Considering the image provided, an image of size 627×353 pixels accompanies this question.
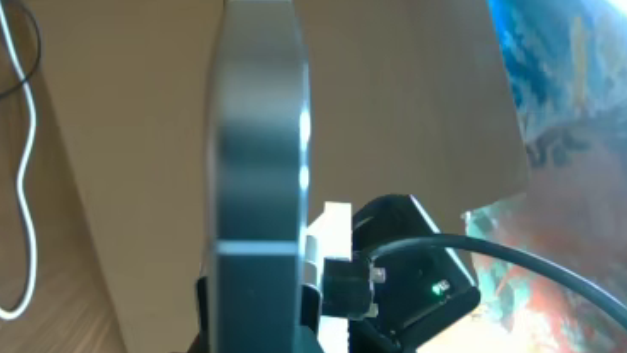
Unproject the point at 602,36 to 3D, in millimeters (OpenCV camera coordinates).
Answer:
(1212, -594, 2448)

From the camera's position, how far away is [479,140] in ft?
3.231

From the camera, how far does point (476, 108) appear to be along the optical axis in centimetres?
97.6

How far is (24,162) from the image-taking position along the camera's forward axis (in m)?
0.745

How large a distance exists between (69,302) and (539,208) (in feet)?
7.130

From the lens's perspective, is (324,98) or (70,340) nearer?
(70,340)

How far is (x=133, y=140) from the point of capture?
93.7cm

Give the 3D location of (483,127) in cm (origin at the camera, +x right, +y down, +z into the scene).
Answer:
(28.7, -8.6, 98.2)

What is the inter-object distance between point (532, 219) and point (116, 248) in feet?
6.616

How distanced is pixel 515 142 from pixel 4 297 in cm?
82.7

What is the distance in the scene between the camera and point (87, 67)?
3.003 ft

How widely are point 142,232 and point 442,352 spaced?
6.152 ft

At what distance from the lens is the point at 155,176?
3.108ft

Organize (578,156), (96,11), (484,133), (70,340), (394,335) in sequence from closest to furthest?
(394,335) → (70,340) → (96,11) → (484,133) → (578,156)

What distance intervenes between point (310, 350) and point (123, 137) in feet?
3.016

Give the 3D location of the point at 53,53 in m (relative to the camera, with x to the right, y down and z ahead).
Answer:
(-0.450, -0.212, 0.907)

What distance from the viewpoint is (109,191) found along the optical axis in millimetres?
945

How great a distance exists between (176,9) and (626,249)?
232.3 cm

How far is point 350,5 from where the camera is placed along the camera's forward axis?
3.077 feet

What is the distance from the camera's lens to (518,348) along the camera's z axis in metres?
2.511

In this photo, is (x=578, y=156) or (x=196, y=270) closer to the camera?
(x=196, y=270)

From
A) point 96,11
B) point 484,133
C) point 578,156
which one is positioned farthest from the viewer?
point 578,156

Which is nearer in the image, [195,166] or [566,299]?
[195,166]
